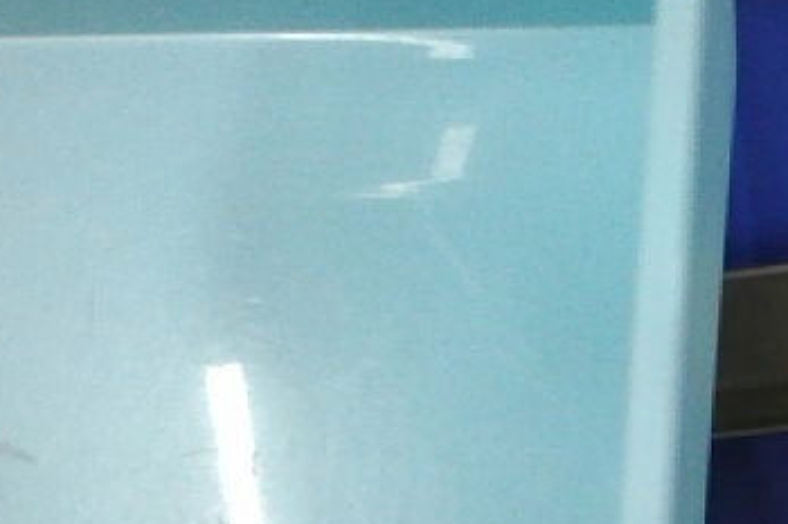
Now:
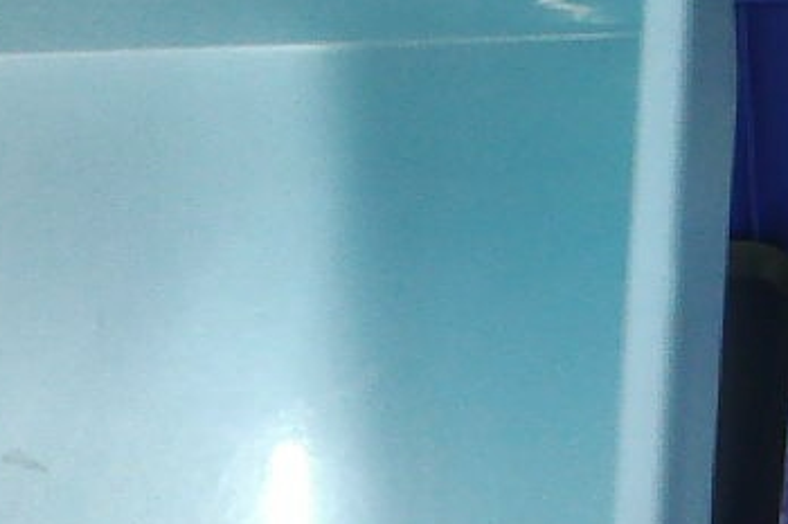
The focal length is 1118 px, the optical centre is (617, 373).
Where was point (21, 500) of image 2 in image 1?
[3, 483]
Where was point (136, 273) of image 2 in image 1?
[117, 253]
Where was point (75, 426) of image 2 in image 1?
[57, 408]
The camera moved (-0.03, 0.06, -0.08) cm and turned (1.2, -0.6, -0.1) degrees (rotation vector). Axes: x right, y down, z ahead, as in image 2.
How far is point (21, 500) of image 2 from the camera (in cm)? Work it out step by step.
In image 1: (3, 483)
Lens distortion: small
With the camera's turn undone = (3, 483) rotated by (-1.2, 0.6, 0.1) degrees = (17, 505)
Disparity in y = 505 − 500 = 5 px, too small to triangulate
Depth ≈ 21.9 cm
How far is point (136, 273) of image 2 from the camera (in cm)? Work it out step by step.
In image 1: (117, 253)
Lens distortion: small
With the camera's turn undone = (117, 253) rotated by (-1.2, 0.6, 0.1) degrees = (132, 276)
Disparity in x = 132 − 136 = -4 px, too small to triangulate
Depth ≈ 22.3 cm
